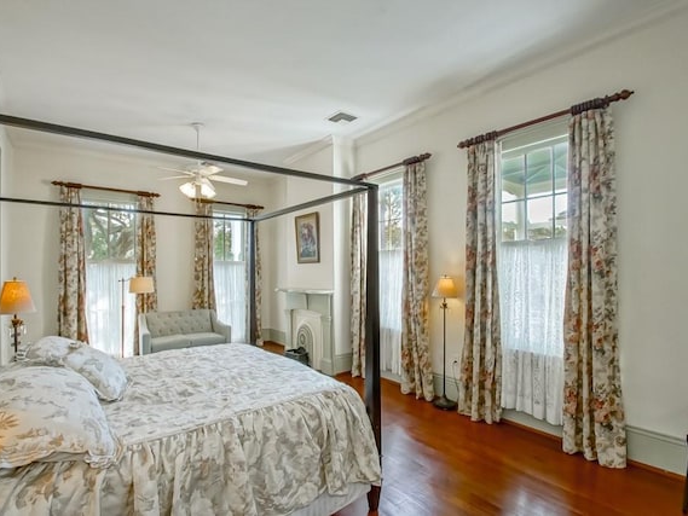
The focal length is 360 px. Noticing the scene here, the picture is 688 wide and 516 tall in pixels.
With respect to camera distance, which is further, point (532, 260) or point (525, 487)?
point (532, 260)

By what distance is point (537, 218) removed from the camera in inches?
124

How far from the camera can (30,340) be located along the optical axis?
179 inches

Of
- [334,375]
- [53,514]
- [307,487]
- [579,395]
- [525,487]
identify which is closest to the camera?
[53,514]

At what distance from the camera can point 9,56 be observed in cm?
280

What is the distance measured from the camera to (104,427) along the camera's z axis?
4.90 ft

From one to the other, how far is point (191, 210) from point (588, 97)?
539 centimetres

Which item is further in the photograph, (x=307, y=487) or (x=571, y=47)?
(x=571, y=47)

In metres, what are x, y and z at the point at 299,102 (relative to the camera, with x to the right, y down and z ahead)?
(-0.46, -1.59, 3.69)

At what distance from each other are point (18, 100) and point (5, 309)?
2.04 m

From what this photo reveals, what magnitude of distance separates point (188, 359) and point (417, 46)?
2996mm

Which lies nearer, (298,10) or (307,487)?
(307,487)

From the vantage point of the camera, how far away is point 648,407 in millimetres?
2515

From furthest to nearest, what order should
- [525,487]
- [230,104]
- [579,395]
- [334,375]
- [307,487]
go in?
[334,375] → [230,104] → [579,395] → [525,487] → [307,487]

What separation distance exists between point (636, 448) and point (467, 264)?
5.91 feet

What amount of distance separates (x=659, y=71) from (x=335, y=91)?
2463 millimetres

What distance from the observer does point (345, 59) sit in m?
2.94

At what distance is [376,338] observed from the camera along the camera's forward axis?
2217 millimetres

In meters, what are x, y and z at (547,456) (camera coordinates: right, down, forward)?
(1.51, 1.48, 2.72)

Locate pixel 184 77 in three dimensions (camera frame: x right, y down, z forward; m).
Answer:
(-1.40, -1.58, 3.16)

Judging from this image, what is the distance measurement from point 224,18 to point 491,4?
1.75m

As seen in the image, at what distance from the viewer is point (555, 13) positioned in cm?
243

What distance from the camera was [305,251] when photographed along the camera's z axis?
541 cm
